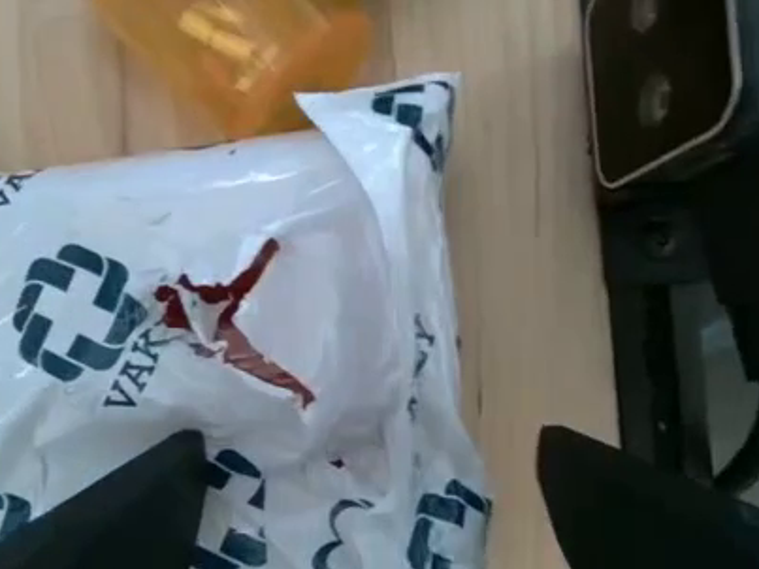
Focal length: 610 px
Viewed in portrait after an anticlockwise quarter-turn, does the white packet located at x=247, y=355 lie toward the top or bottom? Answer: bottom
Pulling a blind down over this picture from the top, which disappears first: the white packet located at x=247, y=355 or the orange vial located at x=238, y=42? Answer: the orange vial
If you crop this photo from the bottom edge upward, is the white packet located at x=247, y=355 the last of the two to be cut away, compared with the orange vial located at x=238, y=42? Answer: no
